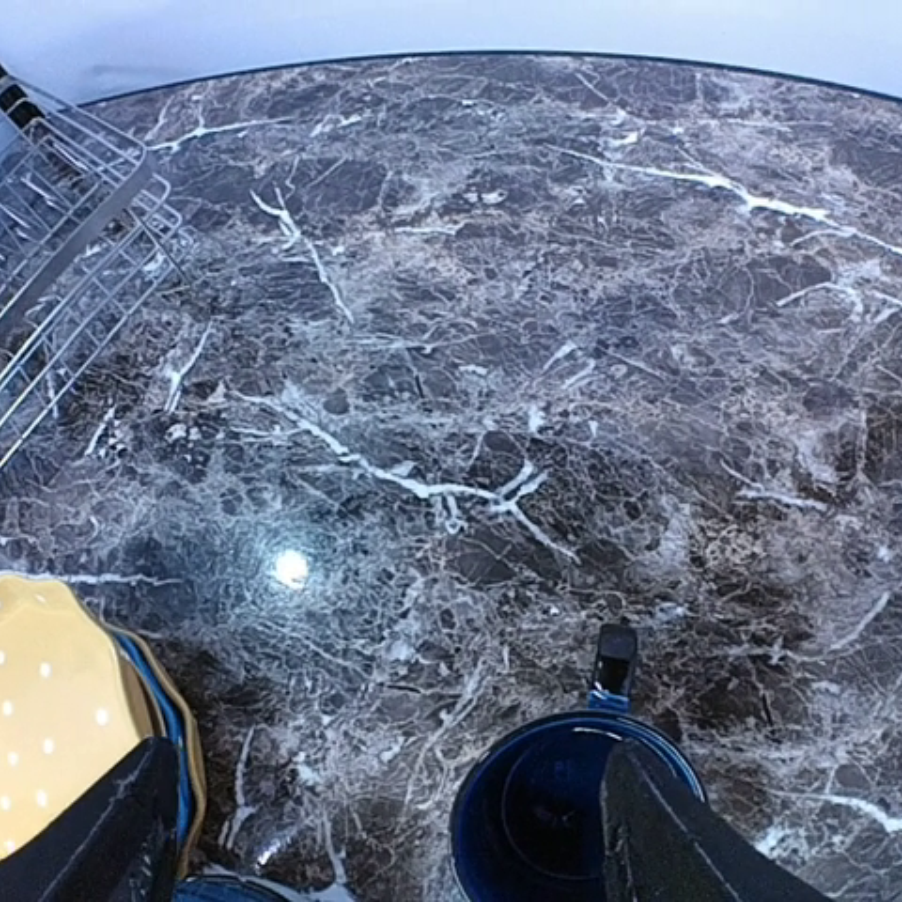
Which lateral direction should the end effector move to get clear of the cream bird plate at <36, 703>?
right
which direction should the gripper slide sideways so it gets closer to the dark blue mug at <528, 803>?
right
With this view, which vertical direction should the gripper go to line up with the dark blue mug at <528, 803>?
down
